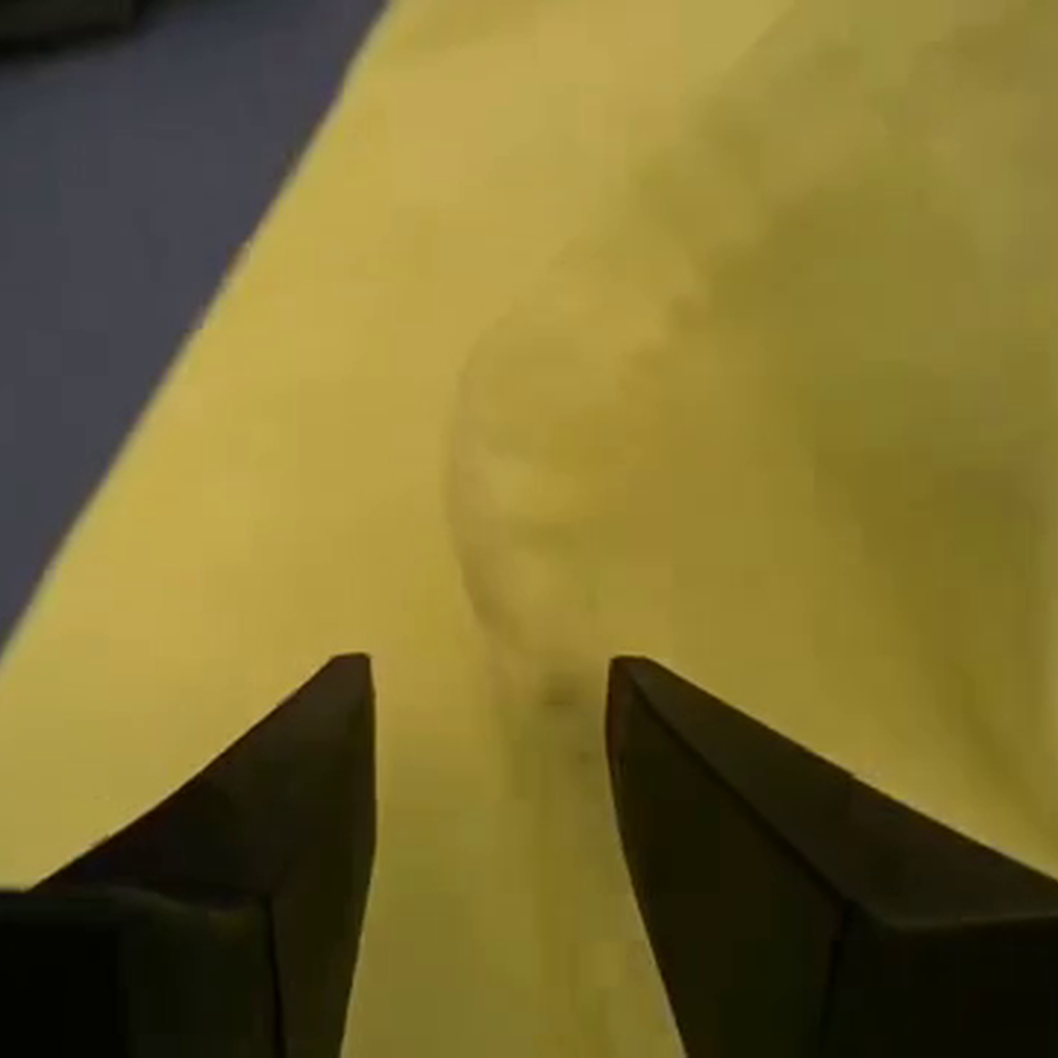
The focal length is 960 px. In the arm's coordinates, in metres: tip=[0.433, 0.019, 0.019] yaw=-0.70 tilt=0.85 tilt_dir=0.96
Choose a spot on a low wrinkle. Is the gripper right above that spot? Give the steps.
Low wrinkle: pixel (512, 559)
Where the gripper would land: (488, 748)
Gap right in the image ~ 0.004 m
Gap up in the image ~ 0.027 m
Image right, in the arm's axes = (cos(yaw), sin(yaw)) = (cos(-0.70), sin(-0.70)) = (0.765, -0.644)
Image up, in the arm's axes = (-sin(yaw), cos(yaw)) = (0.644, 0.765)
Move = gap right * image right + gap up * image up = 0.004 * (0.765, -0.644) + 0.027 * (0.644, 0.765) = (0.020, 0.018) m
Target = tip + move = (0.433, 0.019) + (0.020, 0.018) = (0.453, 0.037) m
Length of the move = sqrt(0.020**2 + 0.018**2) = 0.027 m
Lined up (within 0.02 m)? 0.027 >= 0.02, so no
